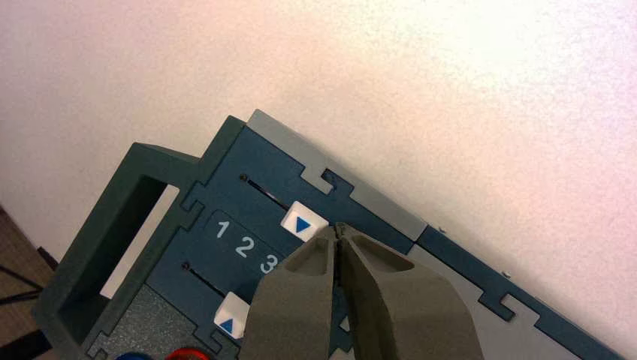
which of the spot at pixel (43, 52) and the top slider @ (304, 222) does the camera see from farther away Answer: the spot at pixel (43, 52)
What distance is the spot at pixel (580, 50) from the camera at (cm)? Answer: about 21.5 cm
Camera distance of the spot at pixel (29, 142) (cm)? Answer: about 27.3 cm
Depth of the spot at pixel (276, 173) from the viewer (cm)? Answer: about 15.5 cm
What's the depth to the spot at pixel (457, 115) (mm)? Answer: about 226 mm
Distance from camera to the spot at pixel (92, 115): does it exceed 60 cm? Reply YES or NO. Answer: NO
